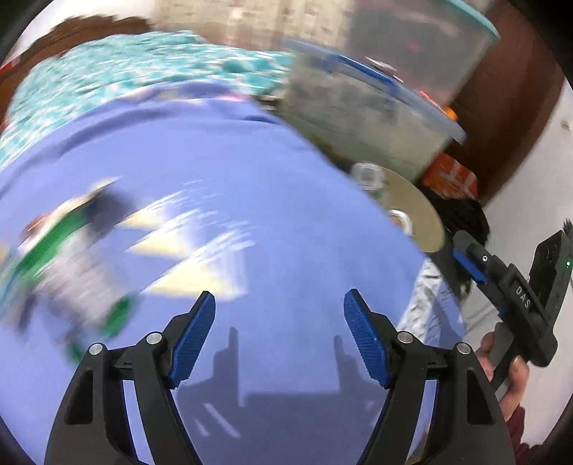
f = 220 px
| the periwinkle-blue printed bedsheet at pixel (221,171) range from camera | 255 millimeters |
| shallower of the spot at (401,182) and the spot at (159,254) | The spot at (159,254) |
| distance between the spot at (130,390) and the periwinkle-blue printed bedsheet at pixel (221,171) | 249 millimeters |
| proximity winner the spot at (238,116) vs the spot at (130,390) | The spot at (130,390) |
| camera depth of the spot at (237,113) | 352 millimeters |
